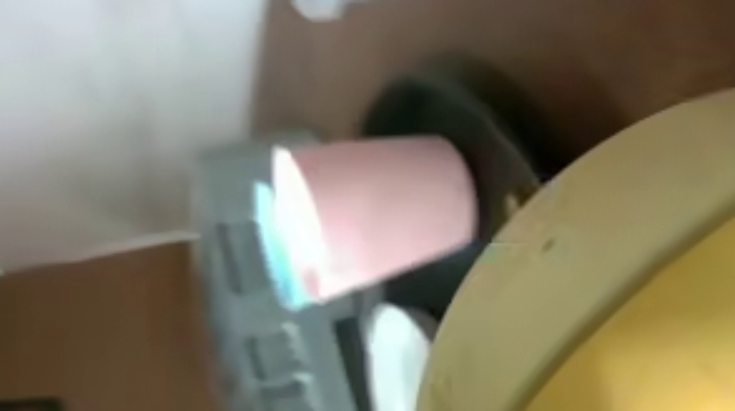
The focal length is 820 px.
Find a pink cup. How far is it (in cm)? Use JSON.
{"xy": [375, 199], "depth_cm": 37.5}
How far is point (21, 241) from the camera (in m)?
1.139
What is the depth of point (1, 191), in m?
0.983
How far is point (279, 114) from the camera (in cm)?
85.8
